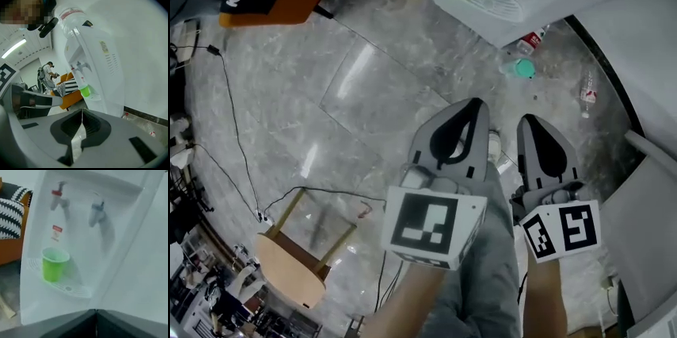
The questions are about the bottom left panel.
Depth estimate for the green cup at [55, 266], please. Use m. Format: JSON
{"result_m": 0.26}
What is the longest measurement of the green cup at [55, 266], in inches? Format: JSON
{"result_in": 4}
